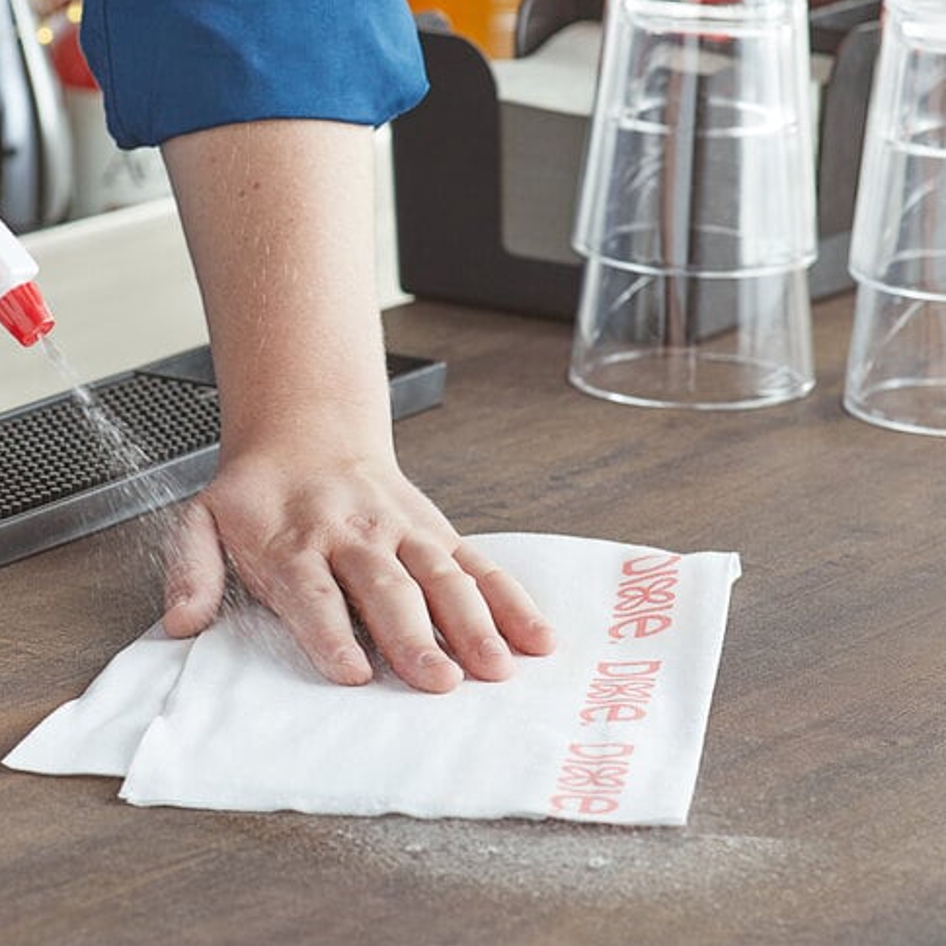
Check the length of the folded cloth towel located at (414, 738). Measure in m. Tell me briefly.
I'd put the folded cloth towel located at (414, 738) at 0.29m.
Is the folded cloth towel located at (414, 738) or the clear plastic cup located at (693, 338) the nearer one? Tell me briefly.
The folded cloth towel, I think.
